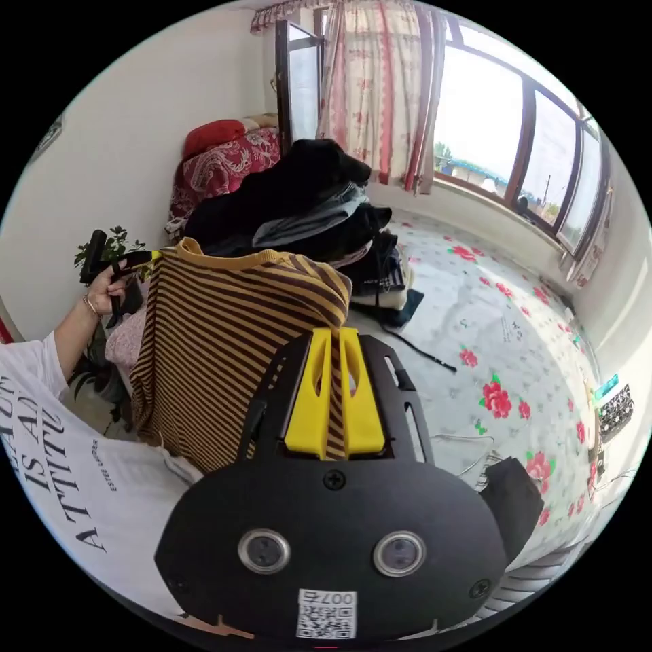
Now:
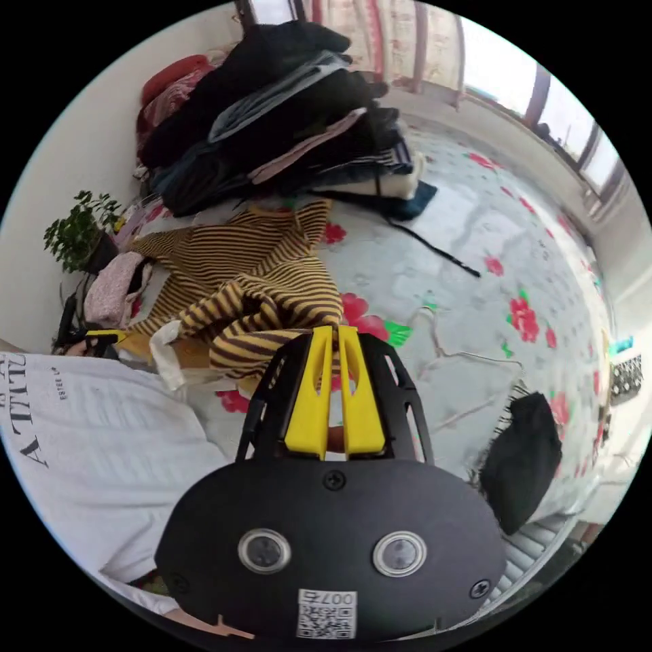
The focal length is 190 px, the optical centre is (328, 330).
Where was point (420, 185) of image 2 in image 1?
[410, 294]
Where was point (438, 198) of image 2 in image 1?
[424, 303]
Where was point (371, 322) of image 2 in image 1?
hidden
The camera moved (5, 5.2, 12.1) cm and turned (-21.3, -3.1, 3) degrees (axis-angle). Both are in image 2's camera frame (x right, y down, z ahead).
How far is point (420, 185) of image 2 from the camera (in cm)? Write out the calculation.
Match in image 1: (410, 294)
Lens distortion: too large to triangulate
Depth ≈ 45.9 cm
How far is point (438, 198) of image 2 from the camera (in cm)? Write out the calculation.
Match in image 1: (424, 303)
Lens distortion: too large to triangulate
Depth ≈ 47.3 cm
